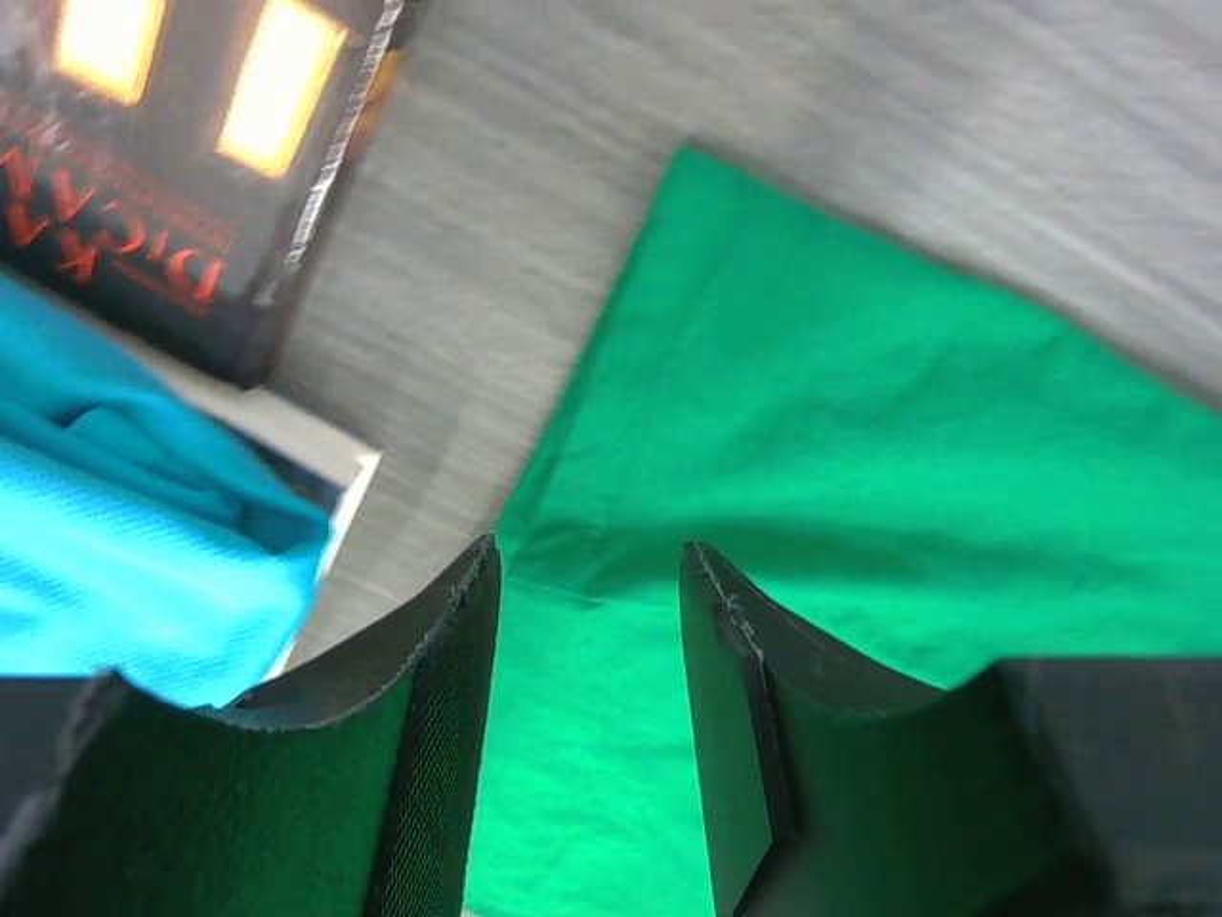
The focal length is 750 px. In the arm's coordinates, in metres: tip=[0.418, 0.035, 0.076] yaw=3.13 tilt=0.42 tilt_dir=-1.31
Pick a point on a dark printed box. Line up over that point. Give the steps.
Dark printed box: pixel (184, 138)
Spot straight below the gripper: (623, 430)
Offset right in the picture: about -0.098 m
Offset up in the picture: about 0.072 m
Picture right, in the arm's axes = (cos(yaw), sin(yaw)) = (cos(3.13), sin(3.13)) = (-1.000, 0.012)
Picture up, in the arm's axes = (-sin(yaw), cos(yaw)) = (-0.012, -1.000)
Move = offset right * picture right + offset up * picture up = -0.098 * (-1.000, 0.012) + 0.072 * (-0.012, -1.000) = (0.097, -0.073) m
Goal = tip + move = (0.418, 0.035) + (0.097, -0.073) = (0.515, -0.038) m
Distance to move = sqrt(0.097^2 + (-0.073)^2) = 0.121 m
Lined up before the move (within 0.02 m)? 0.121 >= 0.02, so no
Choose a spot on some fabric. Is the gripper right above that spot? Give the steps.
Fabric: pixel (159, 554)
Spot straight below the gripper: (623, 430)
Offset right in the picture: about -0.097 m
Offset up in the picture: about -0.009 m
Picture right, in the arm's axes = (cos(yaw), sin(yaw)) = (cos(3.13), sin(3.13)) = (-1.000, 0.012)
Picture up, in the arm's axes = (-sin(yaw), cos(yaw)) = (-0.012, -1.000)
Move = offset right * picture right + offset up * picture up = -0.097 * (-1.000, 0.012) + (-0.009) * (-0.012, -1.000) = (0.097, 0.008) m
Goal = tip + move = (0.418, 0.035) + (0.097, 0.008) = (0.515, 0.043) m
Distance to move = sqrt(0.097^2 + 0.008^2) = 0.097 m
Lined up (within 0.02 m)? 0.097 >= 0.02, so no
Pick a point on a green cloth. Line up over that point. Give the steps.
Green cloth: pixel (923, 459)
Spot straight below the gripper: (623, 430)
Offset right in the picture: about 0.078 m
Offset up in the picture: about -0.003 m
Picture right, in the arm's axes = (cos(yaw), sin(yaw)) = (cos(3.13), sin(3.13)) = (-1.000, 0.012)
Picture up, in the arm's axes = (-sin(yaw), cos(yaw)) = (-0.012, -1.000)
Move = offset right * picture right + offset up * picture up = 0.078 * (-1.000, 0.012) + (-0.003) * (-0.012, -1.000) = (-0.078, 0.004) m
Goal = tip + move = (0.418, 0.035) + (-0.078, 0.004) = (0.340, 0.039) m
Distance to move = sqrt((-0.078)^2 + 0.004^2) = 0.078 m
Lined up before the move (within 0.02 m)? 0.078 >= 0.02, so no
